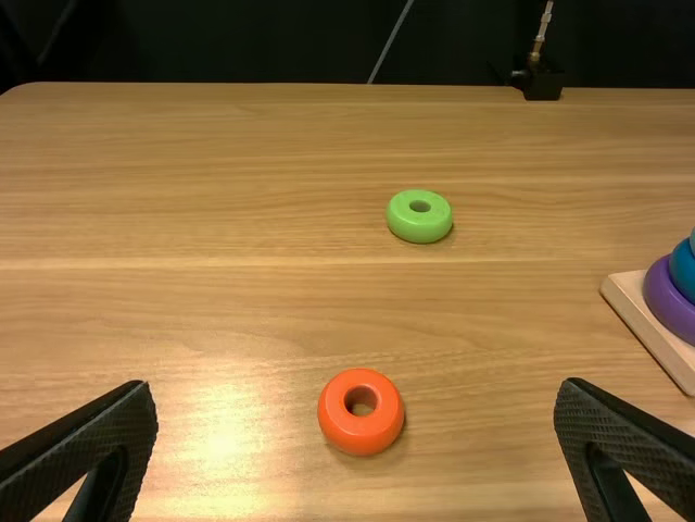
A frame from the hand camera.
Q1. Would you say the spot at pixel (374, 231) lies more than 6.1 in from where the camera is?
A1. Yes

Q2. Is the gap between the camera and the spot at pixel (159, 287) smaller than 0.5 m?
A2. Yes

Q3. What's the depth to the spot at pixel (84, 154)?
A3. About 420 mm

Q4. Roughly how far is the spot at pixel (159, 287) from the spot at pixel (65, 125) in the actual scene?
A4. About 305 mm

